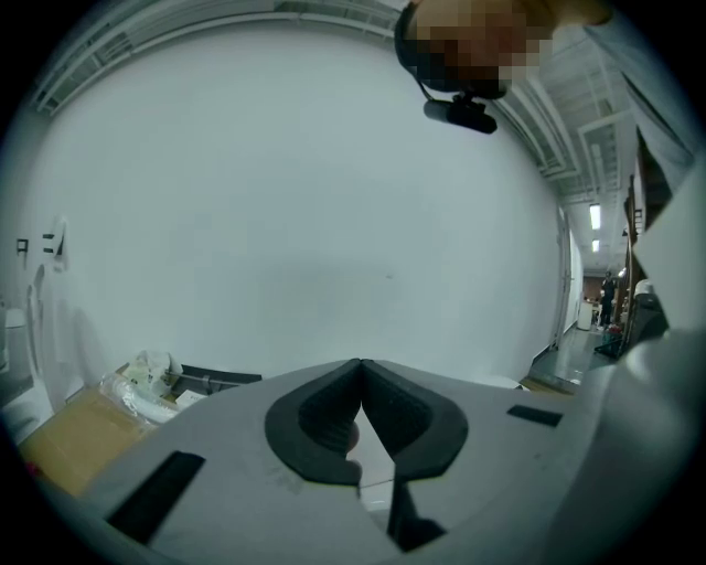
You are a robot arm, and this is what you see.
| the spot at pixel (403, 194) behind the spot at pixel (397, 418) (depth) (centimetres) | 41 |
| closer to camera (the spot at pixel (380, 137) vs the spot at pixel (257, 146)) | spot at pixel (257, 146) |
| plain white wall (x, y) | (310, 200) |
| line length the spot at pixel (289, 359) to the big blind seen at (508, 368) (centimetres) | not in the image |
